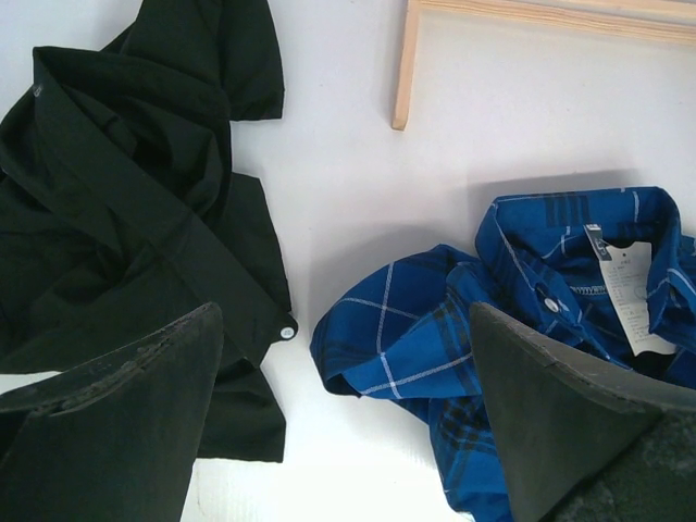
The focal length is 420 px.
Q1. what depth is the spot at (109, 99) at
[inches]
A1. approximately 12.6 in

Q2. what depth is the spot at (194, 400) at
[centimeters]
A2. approximately 12.2 cm

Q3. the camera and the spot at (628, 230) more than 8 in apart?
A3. yes

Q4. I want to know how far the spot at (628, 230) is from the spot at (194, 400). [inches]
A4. approximately 15.4 in

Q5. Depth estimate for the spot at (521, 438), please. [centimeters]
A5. approximately 10.5 cm

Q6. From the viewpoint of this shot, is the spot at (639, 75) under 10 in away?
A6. no

